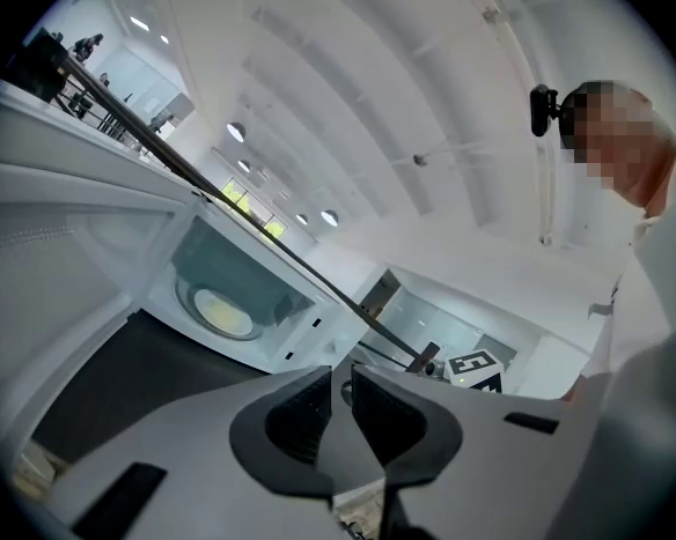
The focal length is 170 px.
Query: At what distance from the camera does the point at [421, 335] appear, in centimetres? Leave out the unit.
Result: 426.6
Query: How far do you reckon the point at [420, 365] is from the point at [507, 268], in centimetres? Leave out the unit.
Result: 205.1
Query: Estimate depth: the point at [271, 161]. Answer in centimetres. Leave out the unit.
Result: 573.9
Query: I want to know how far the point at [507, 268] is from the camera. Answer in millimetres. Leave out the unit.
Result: 2076
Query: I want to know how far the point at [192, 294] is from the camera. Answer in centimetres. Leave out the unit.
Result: 33.9
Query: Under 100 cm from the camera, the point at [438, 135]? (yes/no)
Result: no
